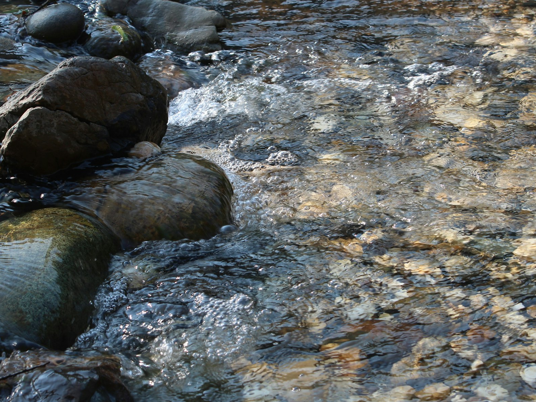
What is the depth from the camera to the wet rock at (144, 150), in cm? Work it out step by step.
Opposite edges: (128, 155), (157, 145)
True size parallel to the image plane ≈ 24.9 cm
Apparent size = √((157 - 128)² + (155 - 145)²) = 31 px
Focal length ≈ 530 px
Distance from the camera = focal length × true size / apparent size = 530 × 24.9 / 31 = 425.7 cm
